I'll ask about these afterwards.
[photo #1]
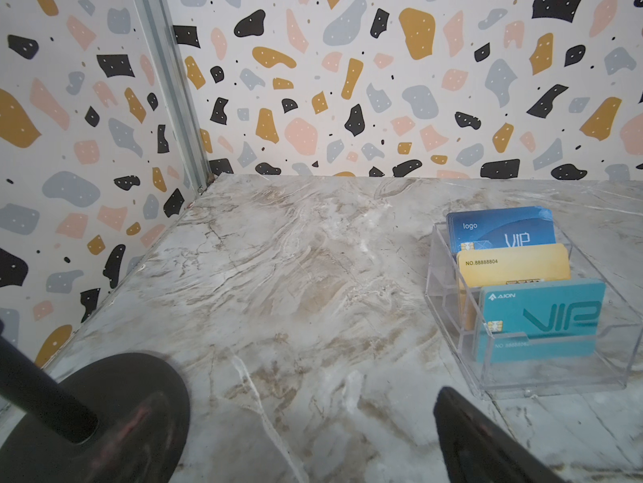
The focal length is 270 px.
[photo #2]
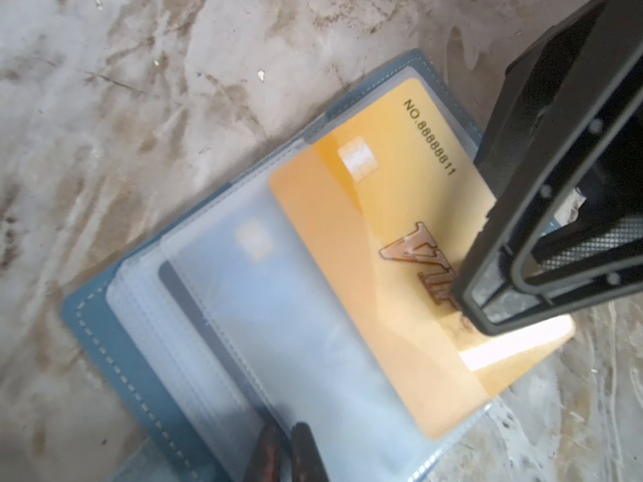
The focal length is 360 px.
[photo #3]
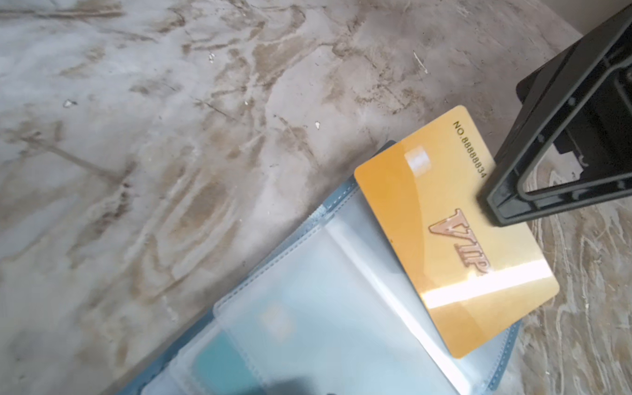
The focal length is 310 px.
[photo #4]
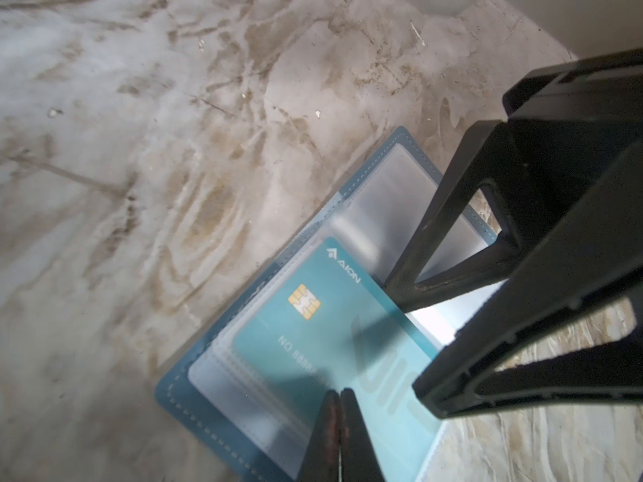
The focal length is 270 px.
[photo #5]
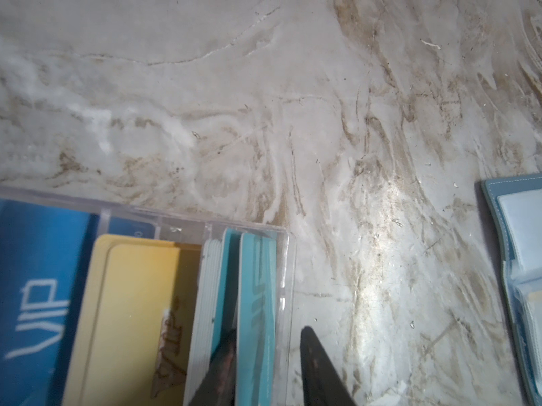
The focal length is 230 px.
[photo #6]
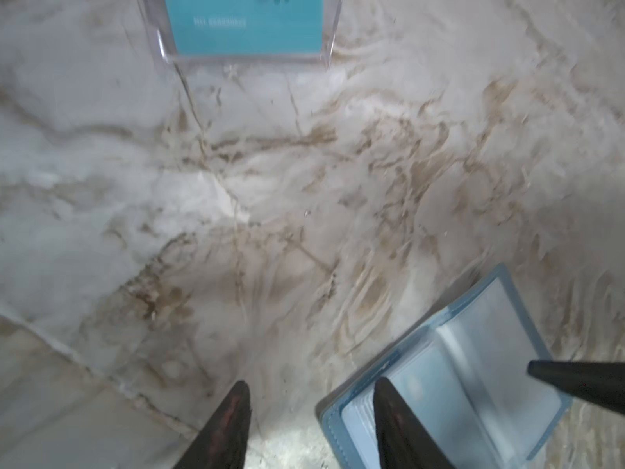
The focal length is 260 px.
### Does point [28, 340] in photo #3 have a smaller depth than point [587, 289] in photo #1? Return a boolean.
true

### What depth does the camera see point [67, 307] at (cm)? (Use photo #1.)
about 28.3 centimeters

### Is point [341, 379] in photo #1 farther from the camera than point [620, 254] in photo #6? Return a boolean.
false

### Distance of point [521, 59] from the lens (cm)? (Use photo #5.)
about 21.1 centimeters

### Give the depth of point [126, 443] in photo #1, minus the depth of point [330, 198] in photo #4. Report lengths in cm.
-6.6 centimeters

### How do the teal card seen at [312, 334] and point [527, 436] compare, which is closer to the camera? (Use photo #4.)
the teal card seen at [312, 334]

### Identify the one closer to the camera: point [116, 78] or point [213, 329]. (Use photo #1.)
point [213, 329]

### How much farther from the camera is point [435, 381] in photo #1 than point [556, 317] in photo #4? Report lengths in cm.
14.8 centimeters

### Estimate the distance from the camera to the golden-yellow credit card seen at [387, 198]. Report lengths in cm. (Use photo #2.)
about 10.6 centimeters

